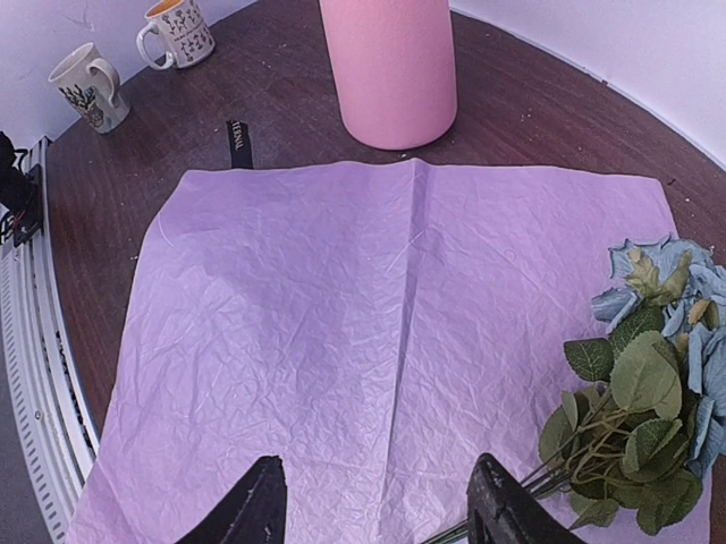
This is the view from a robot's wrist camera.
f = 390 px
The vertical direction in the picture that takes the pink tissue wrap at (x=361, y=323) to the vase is up.
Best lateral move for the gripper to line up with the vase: right.
